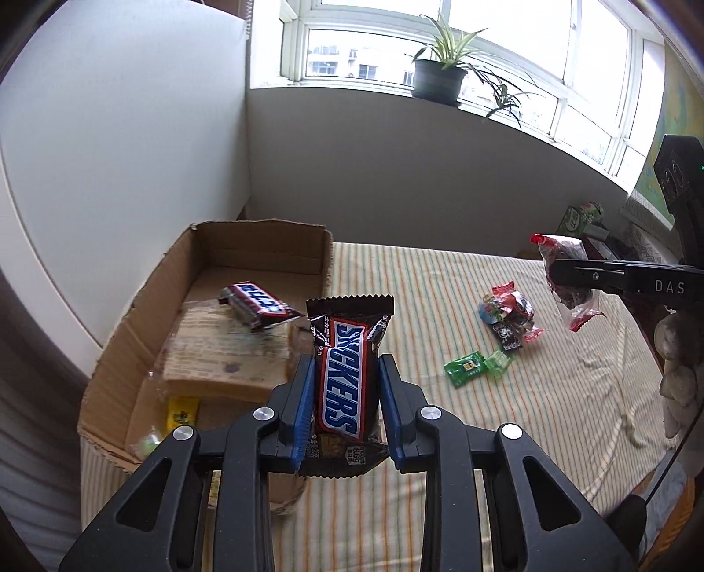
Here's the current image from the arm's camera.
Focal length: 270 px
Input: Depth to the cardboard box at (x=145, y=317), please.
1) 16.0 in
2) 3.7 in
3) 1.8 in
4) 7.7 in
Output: 4)
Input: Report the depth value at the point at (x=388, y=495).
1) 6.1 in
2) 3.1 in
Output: 1)
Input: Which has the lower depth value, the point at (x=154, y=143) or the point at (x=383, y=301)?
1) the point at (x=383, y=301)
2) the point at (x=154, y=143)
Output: 1)
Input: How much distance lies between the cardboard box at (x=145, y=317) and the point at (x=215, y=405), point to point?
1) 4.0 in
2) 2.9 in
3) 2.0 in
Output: 1)
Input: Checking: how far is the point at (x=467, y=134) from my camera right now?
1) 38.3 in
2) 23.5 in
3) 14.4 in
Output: 2)
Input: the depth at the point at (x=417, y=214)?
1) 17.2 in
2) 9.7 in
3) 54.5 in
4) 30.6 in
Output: 4)
